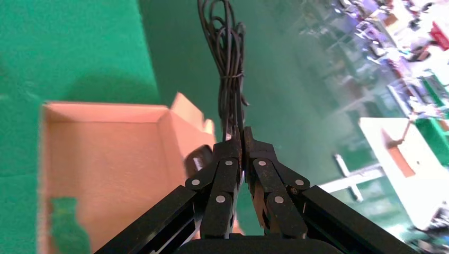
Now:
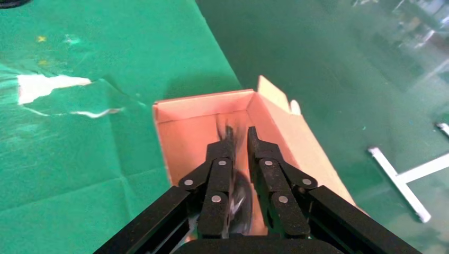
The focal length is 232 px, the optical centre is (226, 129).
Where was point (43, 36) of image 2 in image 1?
out of view
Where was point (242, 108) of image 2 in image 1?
[152, 121]
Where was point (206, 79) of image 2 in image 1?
[122, 81]
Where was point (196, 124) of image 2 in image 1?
[96, 130]
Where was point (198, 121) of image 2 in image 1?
[99, 126]
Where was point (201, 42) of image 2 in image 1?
[126, 39]
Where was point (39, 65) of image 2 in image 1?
out of view
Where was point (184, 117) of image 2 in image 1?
[83, 120]
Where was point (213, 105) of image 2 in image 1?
[118, 113]
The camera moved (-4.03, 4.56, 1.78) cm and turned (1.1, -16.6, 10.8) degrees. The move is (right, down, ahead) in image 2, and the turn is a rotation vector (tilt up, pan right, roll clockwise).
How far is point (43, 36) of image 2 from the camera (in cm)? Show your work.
Match in image 1: out of view, so can't triangulate
Depth by eye: about 42.1 cm
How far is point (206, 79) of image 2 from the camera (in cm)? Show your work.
Match in image 1: (122, 81)
Lens distortion: small
Without the rotation = (122, 81) rotated by (-1.1, 16.6, -10.8) degrees = (189, 102)
Shift in y = 102 - 79 = 23 px
Pixels from centre = 102 - 129 = -27 px
Depth = (focal length * move down - pixels from centre * move ahead) / shift = (232 * 4.56 - (-27) * 1.78) / 23 = (1057.92 - (-48.06)) / 23 = 1105.98 / 23 = 48.1 cm
